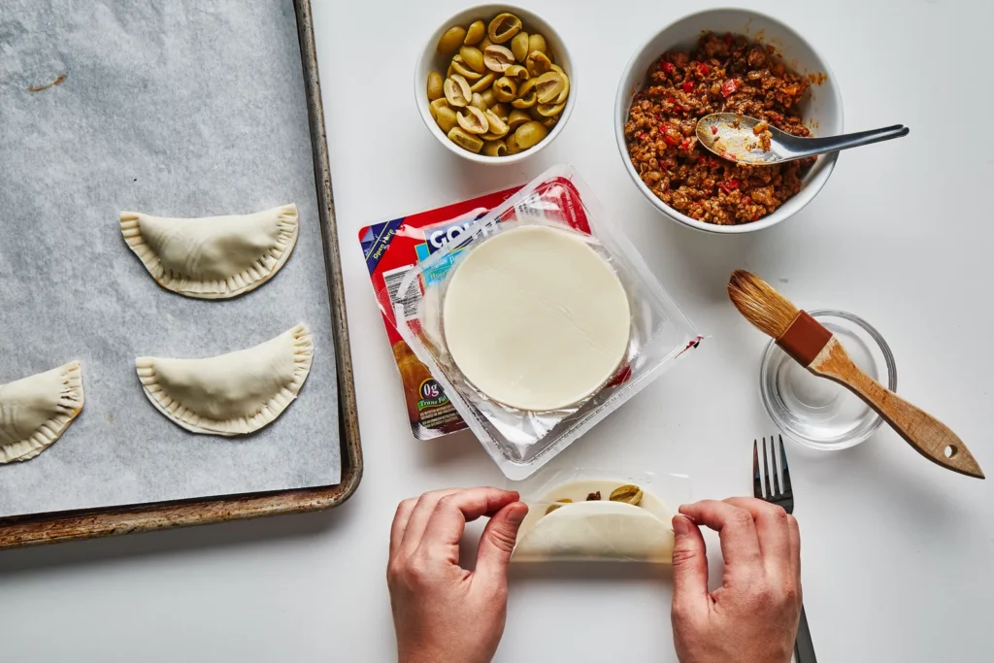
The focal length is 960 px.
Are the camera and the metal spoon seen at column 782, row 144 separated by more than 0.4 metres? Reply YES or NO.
YES.
